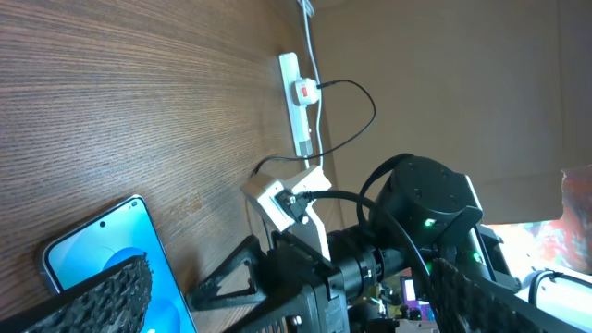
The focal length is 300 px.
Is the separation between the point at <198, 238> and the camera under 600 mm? yes
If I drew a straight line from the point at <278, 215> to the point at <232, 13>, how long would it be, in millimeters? 310
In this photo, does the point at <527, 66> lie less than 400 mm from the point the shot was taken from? no
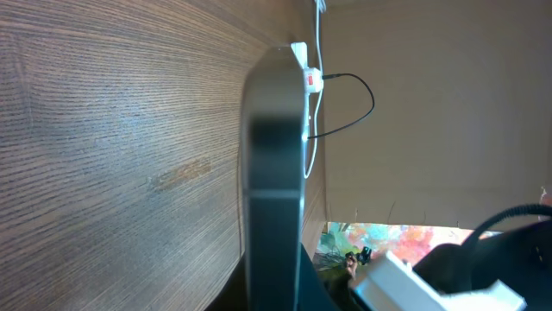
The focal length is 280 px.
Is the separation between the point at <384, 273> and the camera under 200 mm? yes
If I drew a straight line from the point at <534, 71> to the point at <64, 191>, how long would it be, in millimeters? 1056
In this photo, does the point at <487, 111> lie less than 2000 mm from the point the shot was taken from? yes
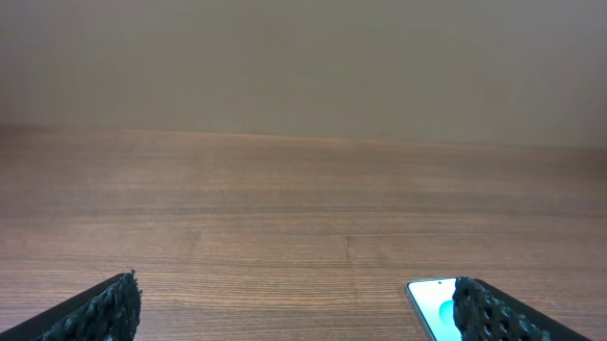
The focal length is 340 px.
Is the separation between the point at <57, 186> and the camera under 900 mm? yes
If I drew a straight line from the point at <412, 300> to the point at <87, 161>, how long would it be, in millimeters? 470
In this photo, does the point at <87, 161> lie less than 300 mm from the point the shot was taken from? no
